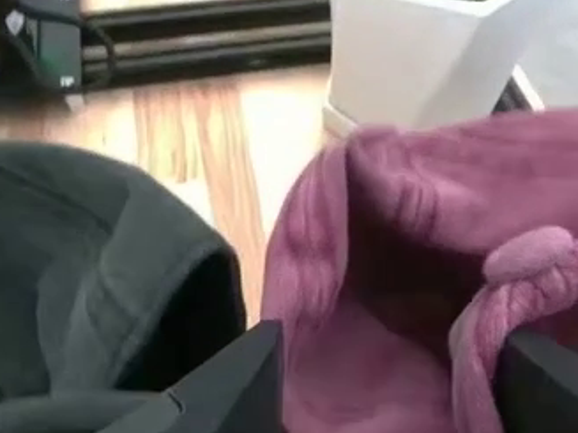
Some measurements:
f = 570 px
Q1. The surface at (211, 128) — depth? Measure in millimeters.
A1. 429

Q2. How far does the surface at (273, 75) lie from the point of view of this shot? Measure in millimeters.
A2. 464

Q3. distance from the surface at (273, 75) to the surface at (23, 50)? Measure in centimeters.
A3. 17.8

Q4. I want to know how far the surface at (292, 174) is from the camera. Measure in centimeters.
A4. 40.2

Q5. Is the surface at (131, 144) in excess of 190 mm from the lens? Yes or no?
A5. yes

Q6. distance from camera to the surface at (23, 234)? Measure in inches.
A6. 7.2

